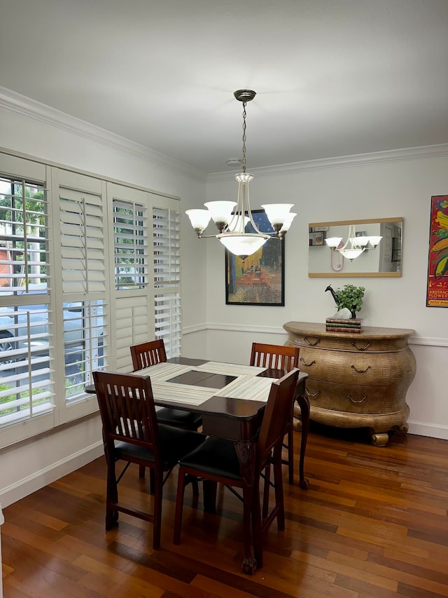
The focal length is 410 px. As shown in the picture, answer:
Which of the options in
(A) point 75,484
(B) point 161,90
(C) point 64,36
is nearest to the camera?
(C) point 64,36

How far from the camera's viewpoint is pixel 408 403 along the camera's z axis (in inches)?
152

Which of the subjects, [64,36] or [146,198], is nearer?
[64,36]

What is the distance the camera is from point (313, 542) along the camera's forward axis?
2.30 metres

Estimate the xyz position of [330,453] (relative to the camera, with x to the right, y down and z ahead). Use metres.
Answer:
(0.90, 1.30, 3.44)

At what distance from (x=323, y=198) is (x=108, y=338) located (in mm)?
2503

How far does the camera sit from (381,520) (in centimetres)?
252

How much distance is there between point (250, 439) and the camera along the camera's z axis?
6.76ft

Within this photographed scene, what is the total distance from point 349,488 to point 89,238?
8.77 ft

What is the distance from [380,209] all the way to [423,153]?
0.59 metres

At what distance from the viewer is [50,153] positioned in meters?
2.88

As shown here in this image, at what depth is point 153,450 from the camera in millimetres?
2252

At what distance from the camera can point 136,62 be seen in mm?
2145

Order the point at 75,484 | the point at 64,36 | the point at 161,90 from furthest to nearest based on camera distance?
the point at 75,484
the point at 161,90
the point at 64,36

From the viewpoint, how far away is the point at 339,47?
2004mm

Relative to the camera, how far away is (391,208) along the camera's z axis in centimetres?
387

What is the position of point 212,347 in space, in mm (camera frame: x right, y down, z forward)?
(-138, 575, 4867)

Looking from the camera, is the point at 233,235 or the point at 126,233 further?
the point at 126,233

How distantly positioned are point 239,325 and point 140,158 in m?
2.07

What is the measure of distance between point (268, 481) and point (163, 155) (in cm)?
299

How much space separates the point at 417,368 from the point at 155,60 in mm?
3343

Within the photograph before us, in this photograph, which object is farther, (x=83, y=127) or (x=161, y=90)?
(x=83, y=127)

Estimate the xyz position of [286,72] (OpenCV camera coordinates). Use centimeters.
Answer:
(35, -125, 226)
